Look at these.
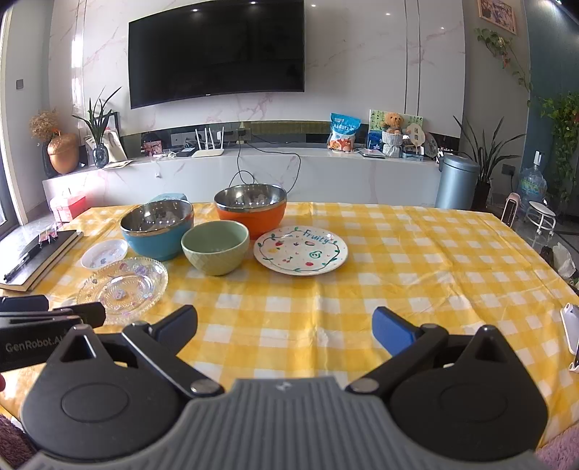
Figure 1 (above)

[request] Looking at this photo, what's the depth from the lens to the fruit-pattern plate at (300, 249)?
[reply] ~43.4 cm
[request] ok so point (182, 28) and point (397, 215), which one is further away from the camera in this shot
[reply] point (182, 28)
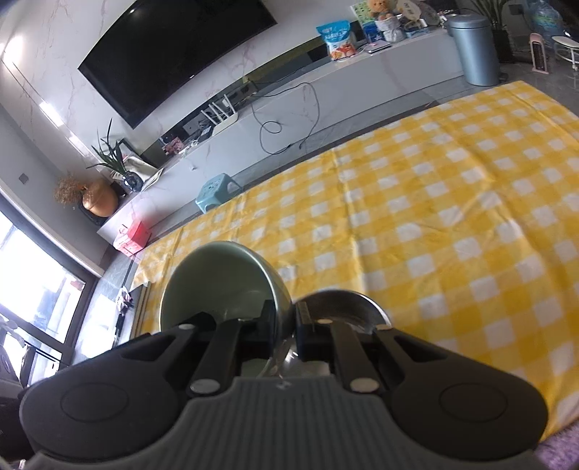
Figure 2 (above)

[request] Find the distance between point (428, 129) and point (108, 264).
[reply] ~278.3 cm
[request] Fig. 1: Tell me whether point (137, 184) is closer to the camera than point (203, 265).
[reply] nope
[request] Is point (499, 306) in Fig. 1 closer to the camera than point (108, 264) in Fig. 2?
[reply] yep
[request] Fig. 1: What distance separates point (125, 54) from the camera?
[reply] ~136.5 cm
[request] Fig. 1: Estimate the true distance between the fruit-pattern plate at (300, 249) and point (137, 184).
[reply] ~164.9 cm
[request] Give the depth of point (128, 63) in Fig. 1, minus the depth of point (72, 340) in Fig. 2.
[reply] -42.4 cm
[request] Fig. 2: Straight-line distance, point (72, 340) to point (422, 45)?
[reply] ~338.5 cm
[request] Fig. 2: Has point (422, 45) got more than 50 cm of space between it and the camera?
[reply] yep
